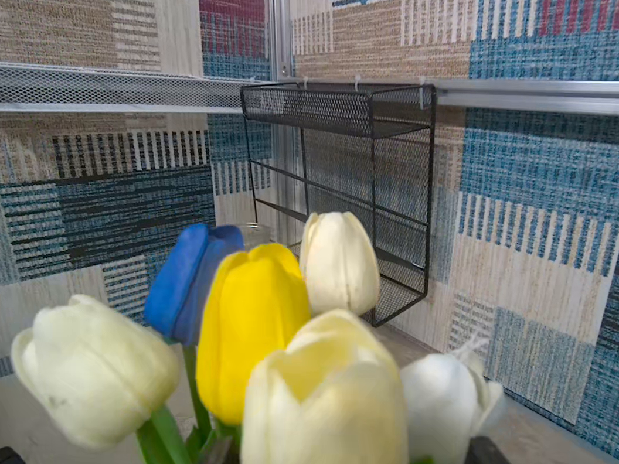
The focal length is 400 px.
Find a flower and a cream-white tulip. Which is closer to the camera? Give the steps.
Flower: pixel (324, 432), depth ~ 6.6 cm
Cream-white tulip: pixel (97, 366), depth ~ 10.6 cm
Depths: 6.6 < 10.6
Closer to the camera: flower
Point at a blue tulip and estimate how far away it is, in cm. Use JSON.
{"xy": [179, 290], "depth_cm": 13.8}
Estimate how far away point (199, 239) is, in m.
0.143
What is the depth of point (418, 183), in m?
0.626
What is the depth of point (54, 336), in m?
0.106
